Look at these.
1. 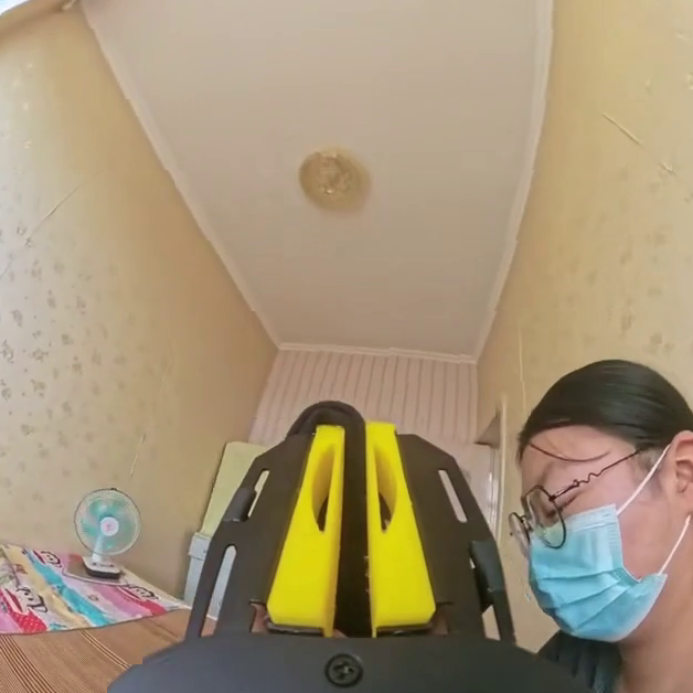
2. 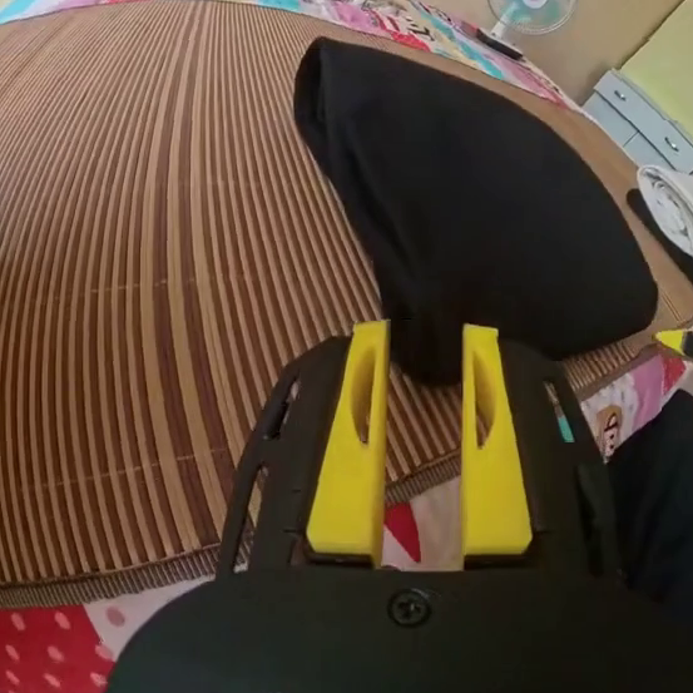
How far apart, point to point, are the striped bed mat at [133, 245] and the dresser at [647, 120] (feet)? My estimate is 8.3 feet.
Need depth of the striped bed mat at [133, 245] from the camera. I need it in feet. 0.7 feet.
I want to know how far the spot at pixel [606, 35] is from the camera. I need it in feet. I'd say 3.9 feet.
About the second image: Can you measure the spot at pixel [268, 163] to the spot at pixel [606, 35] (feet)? It comes to 8.0 feet.
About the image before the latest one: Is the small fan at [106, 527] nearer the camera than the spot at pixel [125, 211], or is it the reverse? The small fan at [106, 527], by the look of it.
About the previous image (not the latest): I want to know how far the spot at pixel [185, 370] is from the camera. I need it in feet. Estimated at 7.6 feet.
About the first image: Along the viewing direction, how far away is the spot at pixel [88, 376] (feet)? Estimated at 4.9 feet.
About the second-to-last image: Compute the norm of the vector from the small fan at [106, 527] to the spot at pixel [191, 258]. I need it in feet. Straight line: 6.6 feet.
